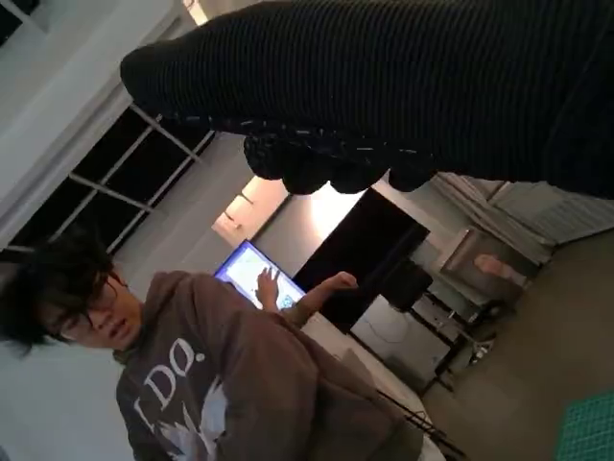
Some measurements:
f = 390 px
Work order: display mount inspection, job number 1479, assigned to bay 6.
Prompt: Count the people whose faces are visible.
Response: There is one person whose face is visible.

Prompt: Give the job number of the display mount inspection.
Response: 1479

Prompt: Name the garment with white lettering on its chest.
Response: It is a hoodie.

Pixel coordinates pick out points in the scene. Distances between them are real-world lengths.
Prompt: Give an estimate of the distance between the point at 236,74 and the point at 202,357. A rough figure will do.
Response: Approx. 68 cm.

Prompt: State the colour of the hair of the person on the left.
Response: Black

